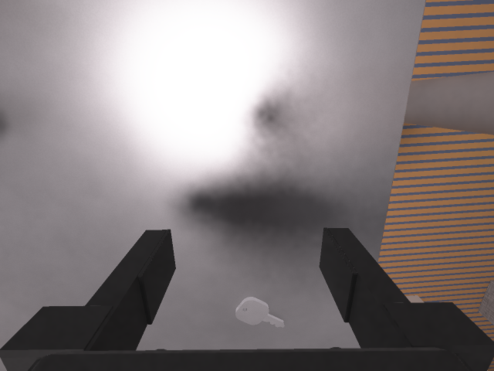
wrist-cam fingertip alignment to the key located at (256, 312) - 0.009 m right, 0.115 m down
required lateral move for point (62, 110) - left
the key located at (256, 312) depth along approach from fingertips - 0.066 m
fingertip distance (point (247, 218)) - 0.070 m
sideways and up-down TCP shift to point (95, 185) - 0.109 m left, 0.010 m up
